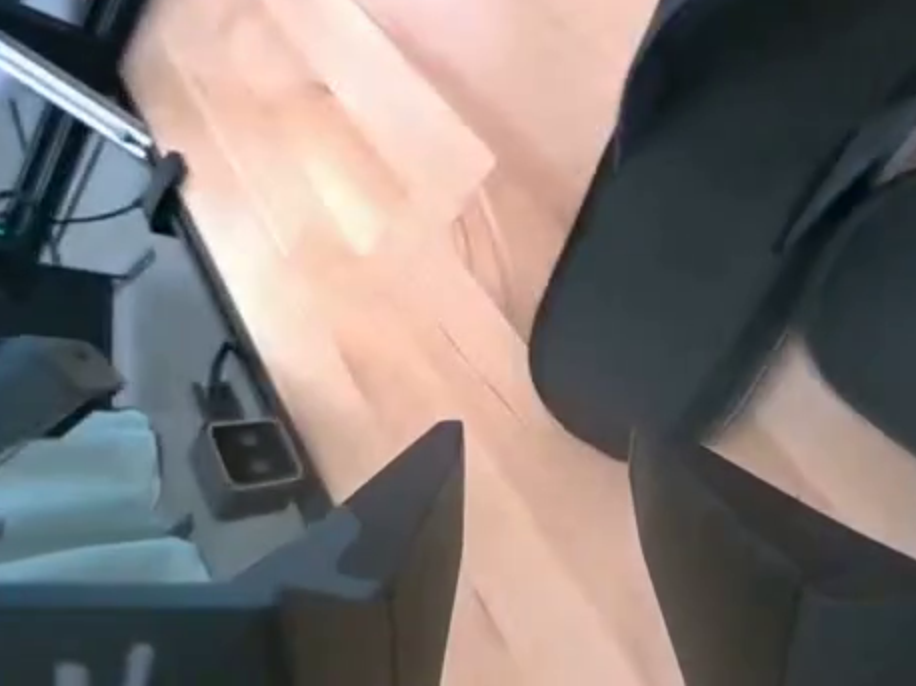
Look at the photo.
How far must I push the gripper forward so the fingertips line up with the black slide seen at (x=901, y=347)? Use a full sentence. The forward offset of the black slide seen at (x=901, y=347) from the gripper's fingertips along the approach axis is 8.3 centimetres.
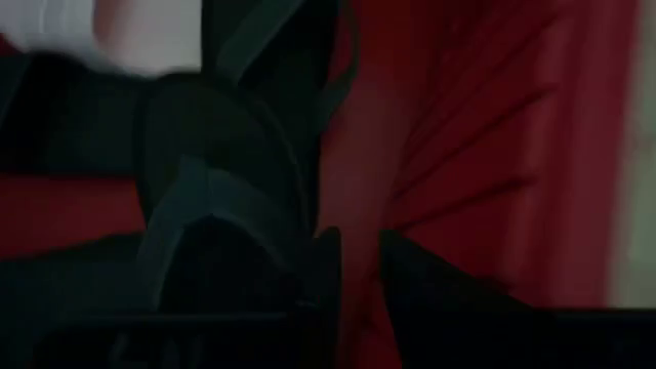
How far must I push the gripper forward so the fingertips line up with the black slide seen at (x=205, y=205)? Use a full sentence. The forward offset of the black slide seen at (x=205, y=205) from the gripper's fingertips along the approach axis is 5.2 centimetres.
